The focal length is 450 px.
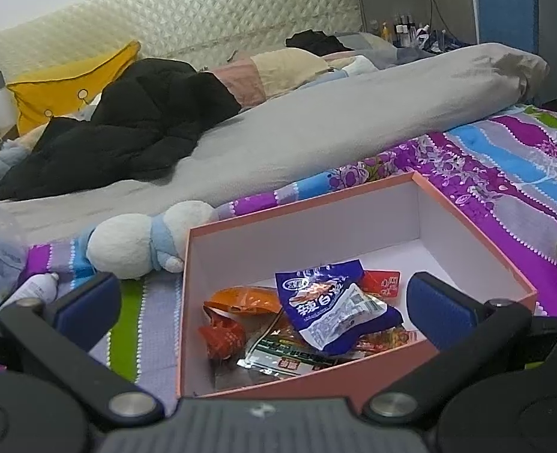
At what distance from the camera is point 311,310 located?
1.718 ft

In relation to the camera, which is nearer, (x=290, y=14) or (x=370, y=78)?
(x=370, y=78)

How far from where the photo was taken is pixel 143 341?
1.976ft

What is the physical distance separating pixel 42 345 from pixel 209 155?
0.972m

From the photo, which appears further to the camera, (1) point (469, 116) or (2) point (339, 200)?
(1) point (469, 116)

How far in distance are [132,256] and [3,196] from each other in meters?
0.600

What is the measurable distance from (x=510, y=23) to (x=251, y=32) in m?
1.212

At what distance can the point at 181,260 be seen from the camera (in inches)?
27.09

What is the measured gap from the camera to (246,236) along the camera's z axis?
24.95 inches

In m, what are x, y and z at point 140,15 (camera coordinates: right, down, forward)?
(-0.648, -0.969, 1.843)

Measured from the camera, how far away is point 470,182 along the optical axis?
0.732 meters

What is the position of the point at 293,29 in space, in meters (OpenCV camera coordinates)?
(0.076, -0.948, 2.015)

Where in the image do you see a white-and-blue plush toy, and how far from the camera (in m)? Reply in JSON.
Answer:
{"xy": [144, 243], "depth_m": 0.686}

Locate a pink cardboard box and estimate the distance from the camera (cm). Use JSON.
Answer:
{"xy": [474, 279], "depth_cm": 51.0}

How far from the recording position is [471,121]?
990 millimetres

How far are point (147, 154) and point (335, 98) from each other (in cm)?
48.1

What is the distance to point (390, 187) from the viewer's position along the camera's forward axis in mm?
626

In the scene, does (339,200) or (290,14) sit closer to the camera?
(339,200)

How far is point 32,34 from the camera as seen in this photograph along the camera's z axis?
175.2cm
